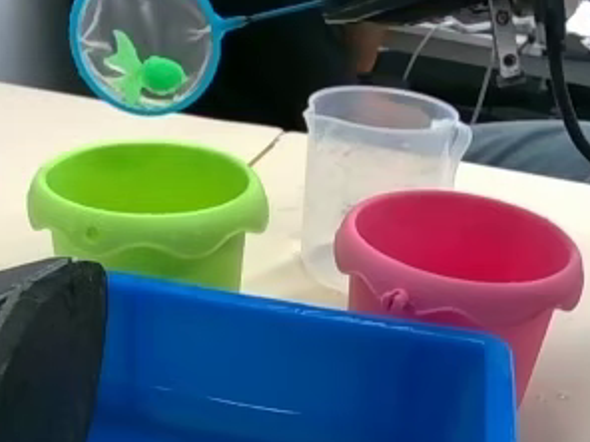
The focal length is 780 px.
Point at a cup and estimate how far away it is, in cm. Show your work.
Pixel: (118, 188)
Edges: (31, 187), (263, 227)
Size in pixels = √((263 - 31)² + (227 - 187)²) = 235 px
Actual size ≈ 10.8 cm
Depth = focal length × actual size / size in pixels = 780 × 10.8 / 235 = 35.8 cm
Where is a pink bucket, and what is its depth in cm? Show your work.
Pixel: (447, 257)
Edges: (351, 212), (550, 318)
Size in pixels = √((550 - 351)² + (318 - 212)²) = 225 px
Actual size ≈ 10.0 cm
Depth = focal length × actual size / size in pixels = 780 × 10.0 / 225 = 34.7 cm
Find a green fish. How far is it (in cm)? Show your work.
Pixel: (158, 76)
Edges: (108, 59), (173, 95)
Size in pixels = √((173 - 108)² + (95 - 59)²) = 74 px
Actual size ≈ 3.5 cm
Depth = focal length × actual size / size in pixels = 780 × 3.5 / 74 = 36.9 cm
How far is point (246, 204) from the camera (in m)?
0.36
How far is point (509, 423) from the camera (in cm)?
25.2
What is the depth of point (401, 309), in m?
0.31
